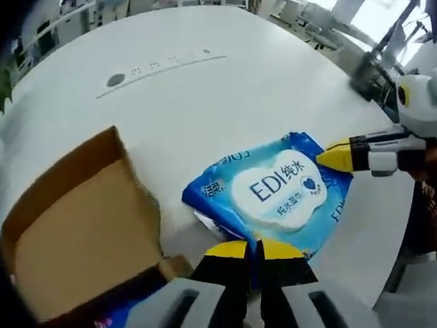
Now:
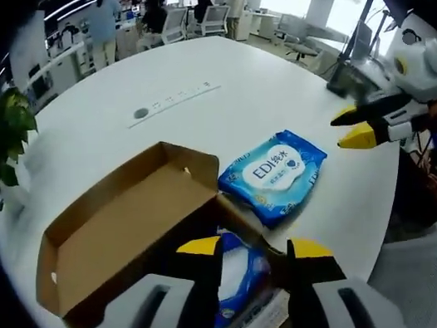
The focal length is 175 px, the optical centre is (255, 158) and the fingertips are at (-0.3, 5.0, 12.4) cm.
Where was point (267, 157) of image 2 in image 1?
[275, 166]
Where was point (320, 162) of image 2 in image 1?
[346, 188]
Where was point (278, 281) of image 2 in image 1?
out of view
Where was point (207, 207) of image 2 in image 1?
[146, 276]
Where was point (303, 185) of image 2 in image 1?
[324, 222]
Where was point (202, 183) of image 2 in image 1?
[147, 231]
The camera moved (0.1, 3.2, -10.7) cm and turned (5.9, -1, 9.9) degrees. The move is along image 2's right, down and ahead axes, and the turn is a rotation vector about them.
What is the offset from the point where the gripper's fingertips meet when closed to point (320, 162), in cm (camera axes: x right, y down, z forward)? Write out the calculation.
Match in image 1: (346, 188)
Lens distortion: too large to triangulate
Estimated depth ≈ 28.5 cm
Right of the camera ≈ 11.0 cm
Down from the camera ≈ 0.6 cm
From the fingertips = (right, down, depth) - fingertips = (11.0, 0.6, 28.5) - (-0.3, 5.0, 12.4) = (11.3, -4.4, 16.1) cm
Between the fingers? no
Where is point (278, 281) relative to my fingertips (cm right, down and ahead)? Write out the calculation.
Match in image 1: out of view, so can't triangulate
Estimated depth ≈ 16.1 cm
Right of the camera ≈ 2.6 cm
Down from the camera ≈ 13.7 cm
From the fingertips = (right, down, depth) - fingertips = (2.6, 13.7, 16.1) - (-0.3, 5.0, 12.4) = (2.9, 8.7, 3.7) cm
Between the fingers? no
